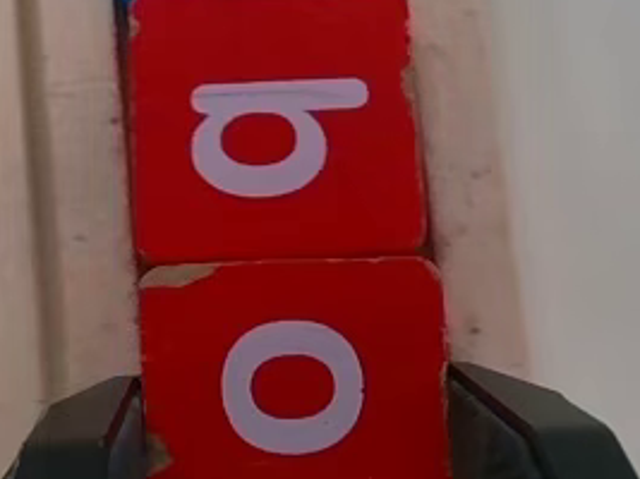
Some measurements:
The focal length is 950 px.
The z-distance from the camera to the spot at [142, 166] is 0.098 m.
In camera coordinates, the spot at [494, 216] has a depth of 0.114 m.
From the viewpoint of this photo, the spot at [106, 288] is 0.107 m away.
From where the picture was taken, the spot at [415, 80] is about 0.116 m away.
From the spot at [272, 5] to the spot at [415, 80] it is 0.022 m.
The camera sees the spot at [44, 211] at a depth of 0.108 m.
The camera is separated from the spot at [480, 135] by 0.116 m.
